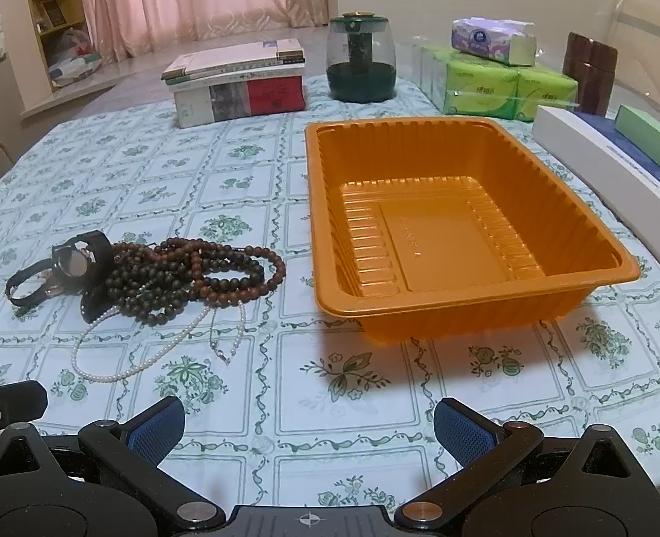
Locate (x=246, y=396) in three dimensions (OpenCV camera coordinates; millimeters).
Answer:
(-49, 76, 217)

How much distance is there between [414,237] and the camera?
0.321 m

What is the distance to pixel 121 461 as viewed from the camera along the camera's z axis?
2.47 inches

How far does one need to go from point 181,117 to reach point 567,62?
73.1cm

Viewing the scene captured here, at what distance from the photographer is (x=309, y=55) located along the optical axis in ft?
3.274

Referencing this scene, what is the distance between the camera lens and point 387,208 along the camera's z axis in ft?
1.161

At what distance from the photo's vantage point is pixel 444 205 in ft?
1.171

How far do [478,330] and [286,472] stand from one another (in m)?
0.151

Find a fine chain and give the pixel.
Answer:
(213, 342)

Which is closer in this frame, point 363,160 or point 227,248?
point 227,248

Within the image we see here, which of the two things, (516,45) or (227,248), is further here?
(516,45)

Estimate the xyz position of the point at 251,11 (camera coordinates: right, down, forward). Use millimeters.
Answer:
(-400, -1428, 1733)

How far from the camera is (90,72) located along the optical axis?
1.548m

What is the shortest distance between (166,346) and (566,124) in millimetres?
527

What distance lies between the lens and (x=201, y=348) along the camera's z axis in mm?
245

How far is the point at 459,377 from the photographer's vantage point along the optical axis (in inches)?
8.59

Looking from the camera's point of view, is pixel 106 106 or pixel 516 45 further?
pixel 106 106

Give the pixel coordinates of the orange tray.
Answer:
[480,308]

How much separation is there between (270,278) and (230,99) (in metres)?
0.421
